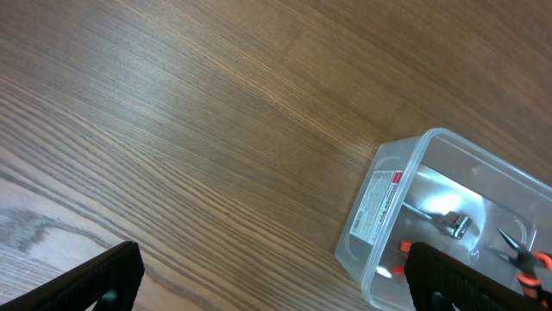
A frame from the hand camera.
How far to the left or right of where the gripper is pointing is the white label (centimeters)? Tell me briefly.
For the white label: 11.1 cm to the right.
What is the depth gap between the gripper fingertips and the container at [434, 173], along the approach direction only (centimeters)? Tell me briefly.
25.9 cm in the pointing direction.
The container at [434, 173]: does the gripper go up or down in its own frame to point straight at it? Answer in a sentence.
Move down.
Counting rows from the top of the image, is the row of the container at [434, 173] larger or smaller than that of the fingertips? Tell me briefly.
The row number is smaller for the container at [434, 173].
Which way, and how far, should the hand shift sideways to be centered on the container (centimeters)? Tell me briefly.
Best guess: 21.4 cm to the right.
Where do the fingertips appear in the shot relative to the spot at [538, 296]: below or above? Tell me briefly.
The fingertips appear above the spot at [538, 296] in the shot.
